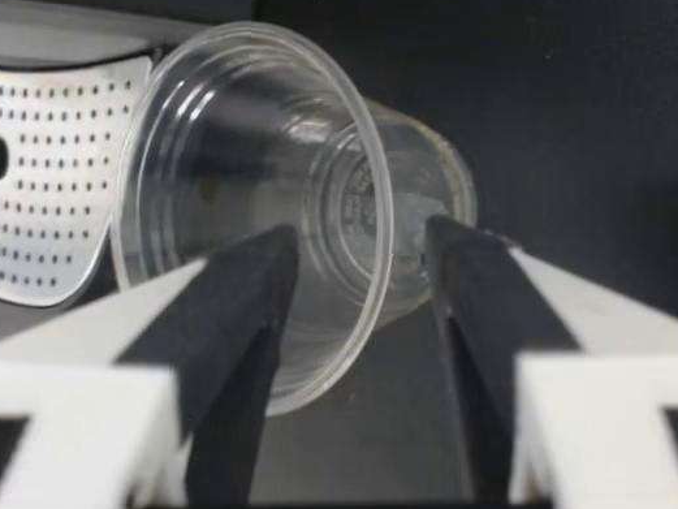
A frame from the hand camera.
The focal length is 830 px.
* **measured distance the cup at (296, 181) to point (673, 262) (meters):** 0.103
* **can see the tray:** Yep.
